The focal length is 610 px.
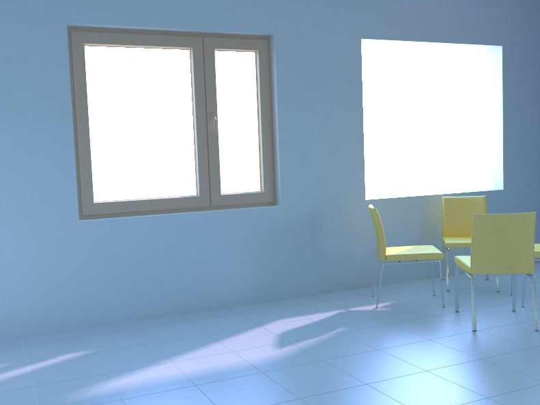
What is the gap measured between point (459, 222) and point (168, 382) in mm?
3012

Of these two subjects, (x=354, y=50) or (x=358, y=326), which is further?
(x=354, y=50)

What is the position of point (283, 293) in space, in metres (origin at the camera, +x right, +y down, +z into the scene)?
(0.10, 0.69, 4.59)

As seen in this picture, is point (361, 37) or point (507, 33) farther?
point (507, 33)

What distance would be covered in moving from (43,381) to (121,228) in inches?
50.4

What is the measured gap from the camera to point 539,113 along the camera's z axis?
567cm

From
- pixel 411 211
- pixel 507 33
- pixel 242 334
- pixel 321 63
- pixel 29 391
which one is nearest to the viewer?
pixel 29 391

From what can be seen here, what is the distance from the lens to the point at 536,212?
571 cm

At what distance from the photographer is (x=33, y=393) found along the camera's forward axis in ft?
9.24

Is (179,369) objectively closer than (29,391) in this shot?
No

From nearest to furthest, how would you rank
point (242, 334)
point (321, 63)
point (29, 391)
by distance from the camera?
point (29, 391)
point (242, 334)
point (321, 63)

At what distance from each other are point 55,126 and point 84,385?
171 cm

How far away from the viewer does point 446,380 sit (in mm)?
2842

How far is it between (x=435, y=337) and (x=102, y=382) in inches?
73.7

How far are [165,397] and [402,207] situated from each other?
2.91 m

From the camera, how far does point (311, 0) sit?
458cm

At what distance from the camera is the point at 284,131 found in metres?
4.53

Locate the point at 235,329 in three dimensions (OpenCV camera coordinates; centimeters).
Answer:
(-22, 80, 382)

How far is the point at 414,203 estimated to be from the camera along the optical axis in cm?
509

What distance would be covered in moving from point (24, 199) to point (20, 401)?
144cm

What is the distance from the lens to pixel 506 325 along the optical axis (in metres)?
3.73

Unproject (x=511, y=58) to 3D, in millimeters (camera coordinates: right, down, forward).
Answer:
(2144, -1278, 5486)

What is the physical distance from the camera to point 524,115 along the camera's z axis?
18.3 feet
